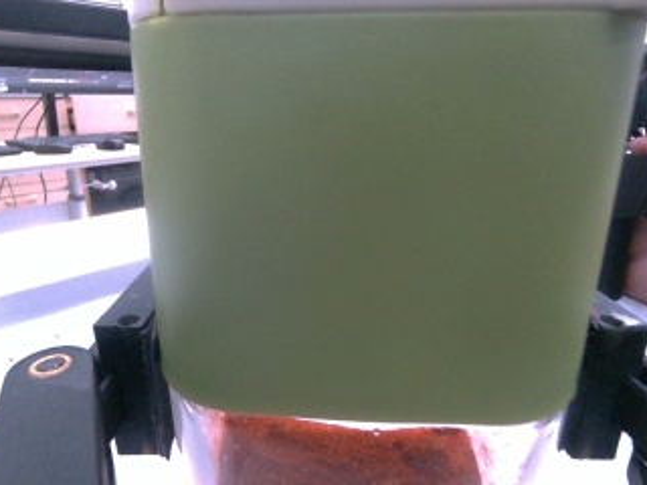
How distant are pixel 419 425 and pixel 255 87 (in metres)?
0.04

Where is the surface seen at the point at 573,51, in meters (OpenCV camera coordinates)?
(0.021, -0.016, 0.037)

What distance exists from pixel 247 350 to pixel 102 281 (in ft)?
0.88

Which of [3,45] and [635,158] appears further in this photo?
[635,158]

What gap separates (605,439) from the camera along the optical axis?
0.07m

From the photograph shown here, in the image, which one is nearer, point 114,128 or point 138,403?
point 138,403

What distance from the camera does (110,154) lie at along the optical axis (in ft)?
3.98

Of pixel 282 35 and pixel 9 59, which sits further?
pixel 9 59

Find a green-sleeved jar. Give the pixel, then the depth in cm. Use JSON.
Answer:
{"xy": [381, 213], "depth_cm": 4.2}

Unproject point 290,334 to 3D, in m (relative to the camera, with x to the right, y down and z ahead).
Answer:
(-0.004, 0.010, 0.046)

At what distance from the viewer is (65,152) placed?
122.2cm

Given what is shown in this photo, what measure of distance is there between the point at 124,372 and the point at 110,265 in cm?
26.7

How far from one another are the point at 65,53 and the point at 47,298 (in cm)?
13.9

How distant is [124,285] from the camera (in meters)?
0.27

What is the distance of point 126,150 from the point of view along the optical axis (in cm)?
128.4

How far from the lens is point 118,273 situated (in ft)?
0.95

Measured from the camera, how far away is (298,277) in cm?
4.4

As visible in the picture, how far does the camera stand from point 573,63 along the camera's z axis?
0.04 meters
